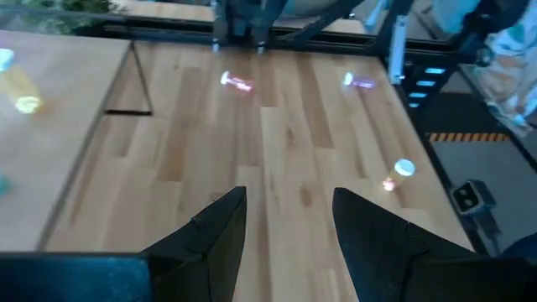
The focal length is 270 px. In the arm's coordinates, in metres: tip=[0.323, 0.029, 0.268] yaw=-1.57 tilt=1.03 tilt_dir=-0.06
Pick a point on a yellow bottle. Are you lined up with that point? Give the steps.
Yellow bottle: pixel (18, 86)
Where the gripper would land if lowered vertically: below the picture
Offset right in the picture ≈ -0.249 m
Offset up in the picture ≈ 0.161 m
Picture right, in the arm's axes = (cos(yaw), sin(yaw)) = (cos(-1.57), sin(-1.57)) = (0.001, -1.000)
Picture up, in the arm's axes = (-sin(yaw), cos(yaw)) = (1.000, 0.001)
Move = offset right × picture right + offset up × picture up = -0.249 × (0.001, -1.000) + 0.161 × (1.000, 0.001) = (0.161, 0.249) m
New position = tip + move = (0.323, 0.029) + (0.161, 0.249) = (0.484, 0.278) m
Distance to move = √(0.161² + 0.249²) = 0.297 m
Lined up (within 0.02 m)? 0.297 ≥ 0.02, so no
